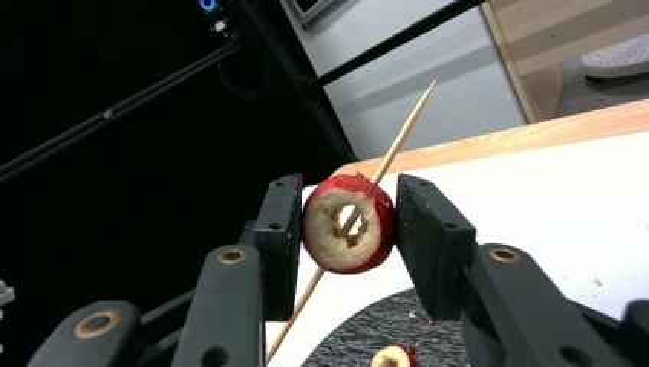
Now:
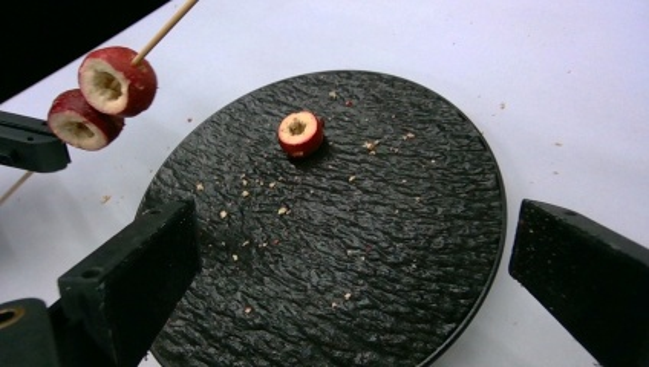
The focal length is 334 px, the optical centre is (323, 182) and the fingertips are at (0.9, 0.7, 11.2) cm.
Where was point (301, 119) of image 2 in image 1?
[391, 356]
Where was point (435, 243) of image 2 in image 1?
out of view
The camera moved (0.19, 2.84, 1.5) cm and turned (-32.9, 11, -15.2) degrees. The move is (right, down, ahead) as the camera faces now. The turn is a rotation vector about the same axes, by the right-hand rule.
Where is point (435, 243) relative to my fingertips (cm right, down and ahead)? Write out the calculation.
Match in image 1: out of view, so can't triangulate
Depth ≈ 15.8 cm
Right of the camera = (x - centre x) * depth / focal length = (435 - 323) * 15.8 / 334 = 5.3 cm
Down from the camera = (y - centre y) * depth / focal length = (243 - 182) * 15.8 / 334 = 2.9 cm
From the fingertips = (right, down, depth) - fingertips = (5.3, 2.9, 15.8) - (0.9, 0.7, 11.2) = (4.4, 2.2, 4.6) cm
Between the fingers? no
